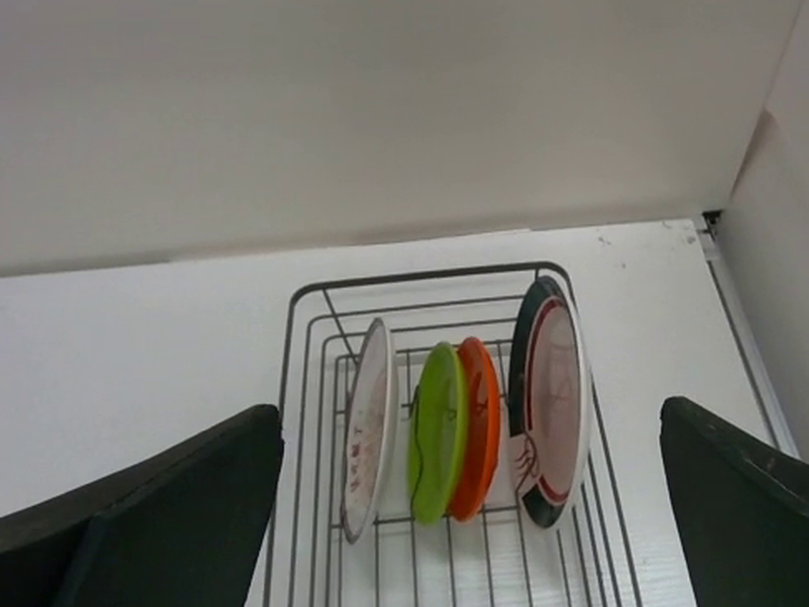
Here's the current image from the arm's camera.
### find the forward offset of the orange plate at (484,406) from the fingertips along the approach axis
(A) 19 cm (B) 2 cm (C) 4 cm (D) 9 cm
(A)

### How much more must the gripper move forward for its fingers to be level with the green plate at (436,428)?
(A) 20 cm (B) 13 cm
(A)

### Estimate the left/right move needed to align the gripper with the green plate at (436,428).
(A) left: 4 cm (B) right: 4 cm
(A)

